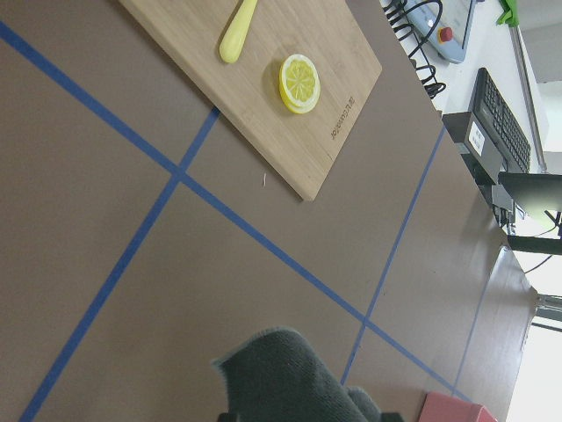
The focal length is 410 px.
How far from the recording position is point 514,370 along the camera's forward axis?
113.9 cm

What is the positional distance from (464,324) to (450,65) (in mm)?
602

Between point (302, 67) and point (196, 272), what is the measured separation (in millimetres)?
258

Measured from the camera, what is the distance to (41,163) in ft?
1.072

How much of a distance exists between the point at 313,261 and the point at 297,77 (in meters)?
0.238

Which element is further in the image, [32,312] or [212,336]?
[212,336]

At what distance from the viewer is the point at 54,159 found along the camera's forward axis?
0.333m

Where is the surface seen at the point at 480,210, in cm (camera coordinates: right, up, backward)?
(44.3, 0.6, -90.8)

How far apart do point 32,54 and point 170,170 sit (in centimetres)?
14.6

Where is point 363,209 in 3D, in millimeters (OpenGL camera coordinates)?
(124, 6, -618)

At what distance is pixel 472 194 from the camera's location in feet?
2.868

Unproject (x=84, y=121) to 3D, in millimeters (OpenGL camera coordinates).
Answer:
(-167, 78, -346)

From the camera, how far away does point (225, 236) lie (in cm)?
45.2

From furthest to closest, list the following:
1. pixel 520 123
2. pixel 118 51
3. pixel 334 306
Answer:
pixel 520 123
pixel 334 306
pixel 118 51

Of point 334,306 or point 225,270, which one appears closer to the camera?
point 225,270

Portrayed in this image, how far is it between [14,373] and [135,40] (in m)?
0.299

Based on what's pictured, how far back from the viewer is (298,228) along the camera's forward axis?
527 millimetres

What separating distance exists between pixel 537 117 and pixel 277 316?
1.411 meters

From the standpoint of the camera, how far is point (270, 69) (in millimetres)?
457

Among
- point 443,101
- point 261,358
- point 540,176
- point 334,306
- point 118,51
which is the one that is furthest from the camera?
point 443,101

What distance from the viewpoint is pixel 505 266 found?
103.7 cm

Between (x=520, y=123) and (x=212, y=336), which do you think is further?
(x=520, y=123)

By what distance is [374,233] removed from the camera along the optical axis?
0.642m
